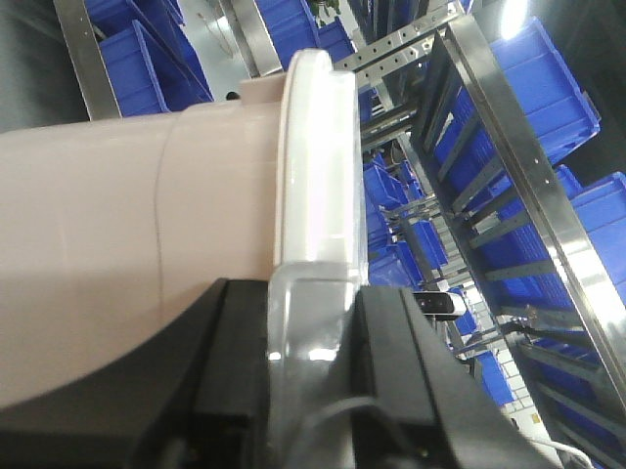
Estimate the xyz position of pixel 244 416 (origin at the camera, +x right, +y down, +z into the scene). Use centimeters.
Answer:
(-0.8, 3.0, 7.1)

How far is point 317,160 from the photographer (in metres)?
0.10

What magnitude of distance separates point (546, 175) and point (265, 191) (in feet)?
3.75

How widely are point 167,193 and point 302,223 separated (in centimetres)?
3.7

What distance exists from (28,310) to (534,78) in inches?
53.27

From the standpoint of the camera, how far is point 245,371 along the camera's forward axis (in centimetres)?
7.8

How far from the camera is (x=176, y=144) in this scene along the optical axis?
12.0 centimetres

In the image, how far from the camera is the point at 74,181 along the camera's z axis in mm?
126

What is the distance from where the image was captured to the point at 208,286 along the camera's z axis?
0.11 metres

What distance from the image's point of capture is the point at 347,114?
112 mm

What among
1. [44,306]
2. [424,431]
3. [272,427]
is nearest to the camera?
[424,431]

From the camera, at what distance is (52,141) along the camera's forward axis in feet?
0.46

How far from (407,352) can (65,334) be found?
0.08 m

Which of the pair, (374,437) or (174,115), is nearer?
(374,437)

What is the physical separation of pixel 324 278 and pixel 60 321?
0.222 ft

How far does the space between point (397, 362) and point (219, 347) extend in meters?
0.03

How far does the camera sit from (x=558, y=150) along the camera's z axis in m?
1.29

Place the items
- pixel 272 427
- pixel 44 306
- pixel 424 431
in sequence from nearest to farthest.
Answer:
pixel 424 431, pixel 272 427, pixel 44 306

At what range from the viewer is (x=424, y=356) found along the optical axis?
85 millimetres

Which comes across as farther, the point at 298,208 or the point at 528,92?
the point at 528,92

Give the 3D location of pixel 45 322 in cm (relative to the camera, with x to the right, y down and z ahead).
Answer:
(-6.3, 2.7, 11.8)

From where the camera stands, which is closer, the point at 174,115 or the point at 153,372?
the point at 153,372

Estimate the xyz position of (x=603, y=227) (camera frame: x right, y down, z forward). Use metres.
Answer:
(0.755, 0.041, 1.210)
